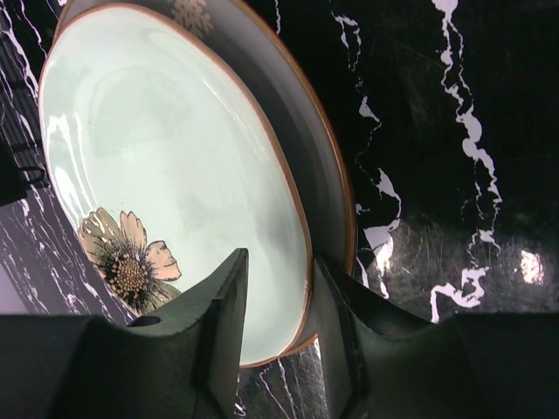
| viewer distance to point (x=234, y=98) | 0.128 m. |
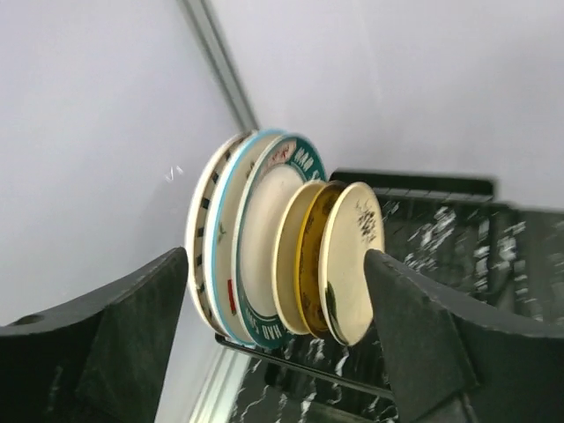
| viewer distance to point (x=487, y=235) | 0.588 m. |
